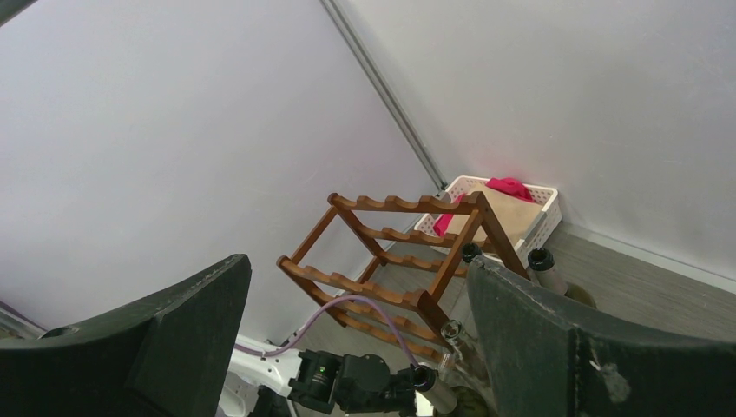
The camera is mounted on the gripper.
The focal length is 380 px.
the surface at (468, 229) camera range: 0.623 metres.
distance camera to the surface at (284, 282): 1.102 metres.
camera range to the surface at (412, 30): 0.782 metres.
